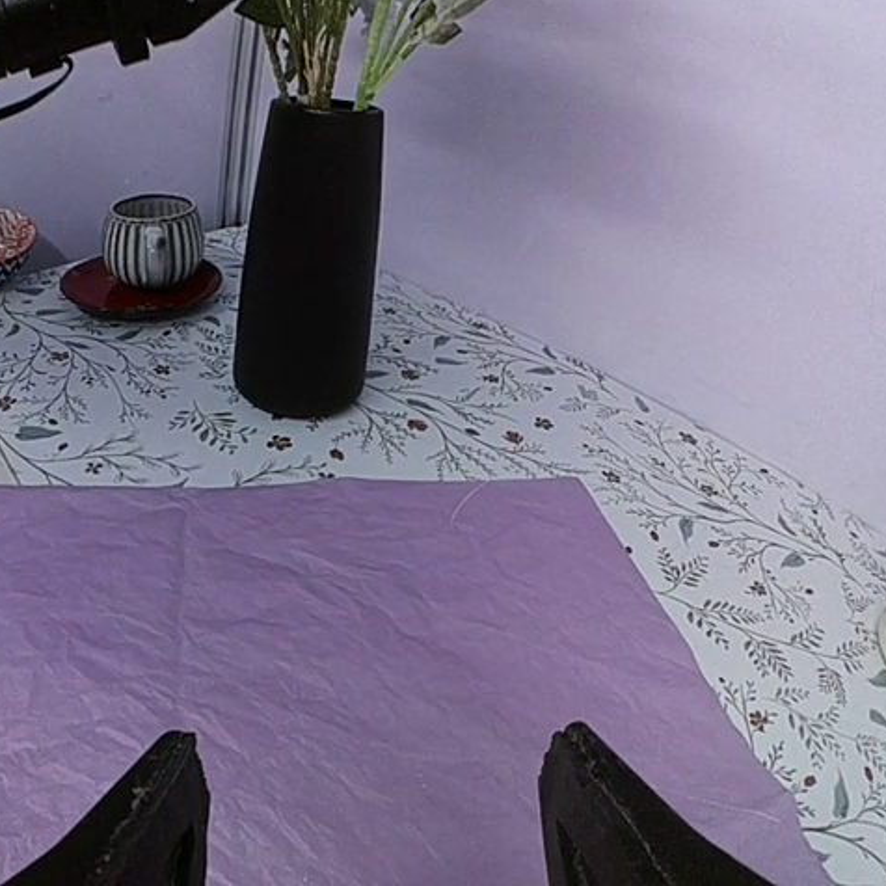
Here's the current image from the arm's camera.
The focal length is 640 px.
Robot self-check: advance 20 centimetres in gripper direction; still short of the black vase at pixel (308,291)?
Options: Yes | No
Yes

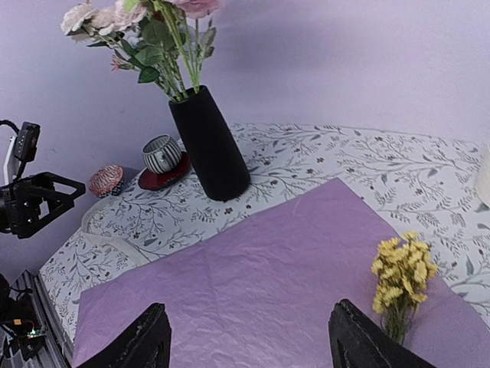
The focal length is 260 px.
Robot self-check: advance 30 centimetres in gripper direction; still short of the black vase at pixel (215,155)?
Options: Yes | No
Yes

